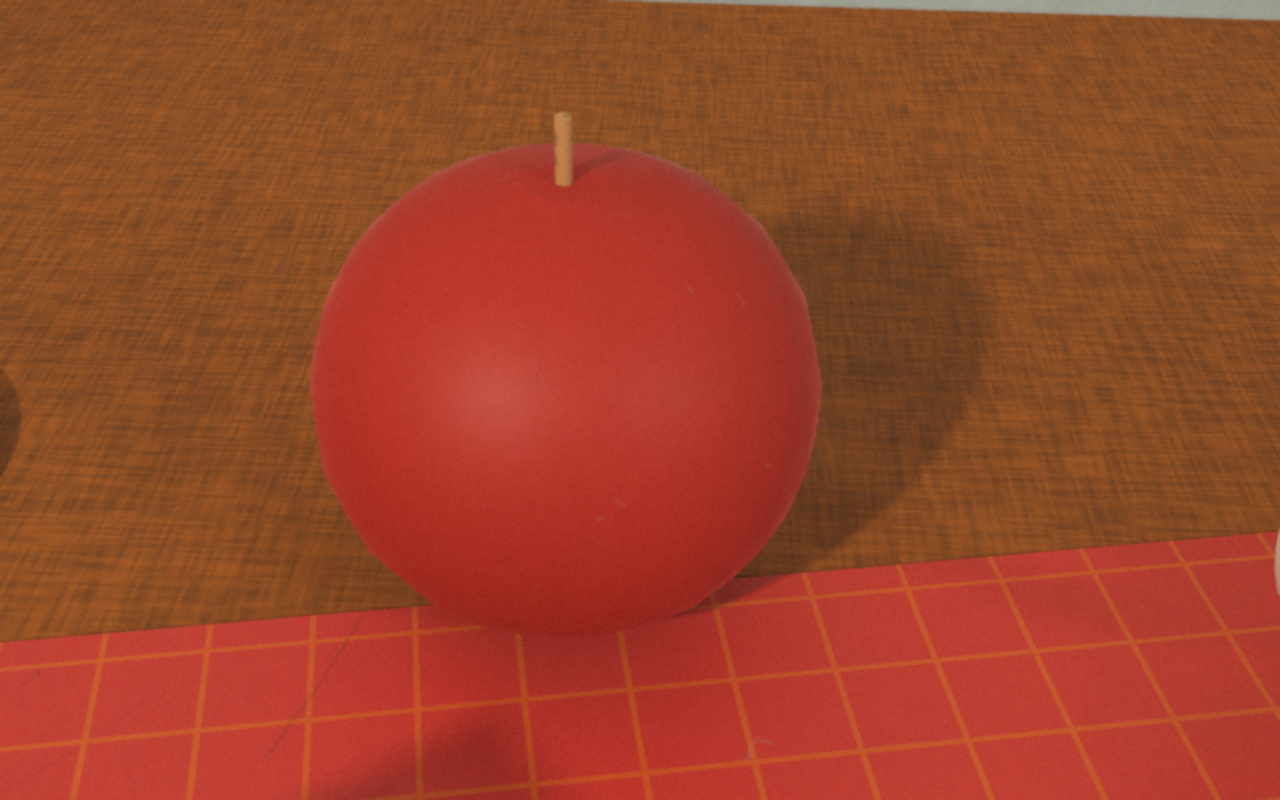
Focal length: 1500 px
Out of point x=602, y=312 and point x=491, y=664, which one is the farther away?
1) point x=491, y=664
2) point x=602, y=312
1)
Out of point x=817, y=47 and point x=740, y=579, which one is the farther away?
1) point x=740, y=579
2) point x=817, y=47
2)
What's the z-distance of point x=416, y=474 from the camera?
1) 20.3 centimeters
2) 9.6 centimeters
1)
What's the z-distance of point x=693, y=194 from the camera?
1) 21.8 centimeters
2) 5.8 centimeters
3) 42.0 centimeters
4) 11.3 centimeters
1)
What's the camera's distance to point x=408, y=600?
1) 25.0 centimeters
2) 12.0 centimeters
1)
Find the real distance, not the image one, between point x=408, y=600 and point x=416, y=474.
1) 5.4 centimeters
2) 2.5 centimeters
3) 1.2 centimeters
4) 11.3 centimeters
1)
